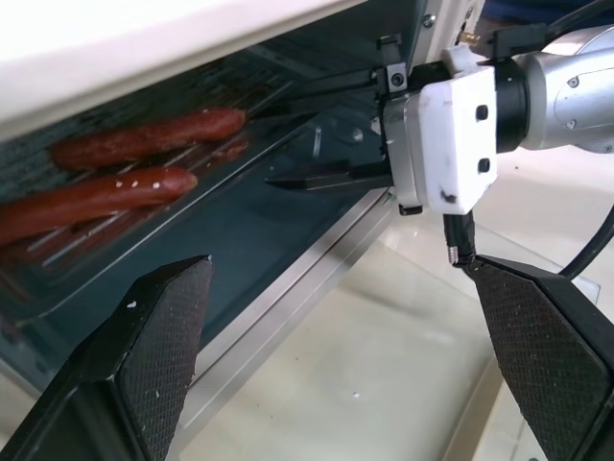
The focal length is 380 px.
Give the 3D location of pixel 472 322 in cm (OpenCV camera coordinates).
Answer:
(11.1, 6.0, 25.2)

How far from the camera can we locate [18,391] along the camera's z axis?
115 millimetres

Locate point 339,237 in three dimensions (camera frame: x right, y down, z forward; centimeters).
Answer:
(1.9, 0.3, 22.8)

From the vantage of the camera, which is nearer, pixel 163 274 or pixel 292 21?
pixel 163 274

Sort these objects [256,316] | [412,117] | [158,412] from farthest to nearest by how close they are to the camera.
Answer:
[256,316]
[412,117]
[158,412]

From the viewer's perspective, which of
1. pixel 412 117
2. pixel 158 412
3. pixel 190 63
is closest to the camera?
pixel 158 412

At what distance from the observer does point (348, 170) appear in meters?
0.207

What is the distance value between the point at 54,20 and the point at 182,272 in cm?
5.6

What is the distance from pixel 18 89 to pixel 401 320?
0.230 meters

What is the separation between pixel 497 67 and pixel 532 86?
0.018 m

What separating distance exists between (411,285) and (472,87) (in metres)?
0.167

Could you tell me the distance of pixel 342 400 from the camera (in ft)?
0.696

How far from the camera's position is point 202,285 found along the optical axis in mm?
96

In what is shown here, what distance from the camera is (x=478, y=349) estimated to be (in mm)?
239

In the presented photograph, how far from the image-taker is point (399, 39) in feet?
0.542

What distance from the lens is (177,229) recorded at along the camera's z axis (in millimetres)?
215

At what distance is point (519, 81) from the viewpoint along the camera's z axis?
0.168 m

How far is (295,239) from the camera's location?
22.3 cm

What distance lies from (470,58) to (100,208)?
18.7cm

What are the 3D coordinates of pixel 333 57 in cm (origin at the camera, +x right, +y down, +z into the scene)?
(1.7, -11.6, 24.9)

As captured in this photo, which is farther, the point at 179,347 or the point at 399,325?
the point at 399,325

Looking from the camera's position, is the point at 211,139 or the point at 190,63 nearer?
the point at 190,63
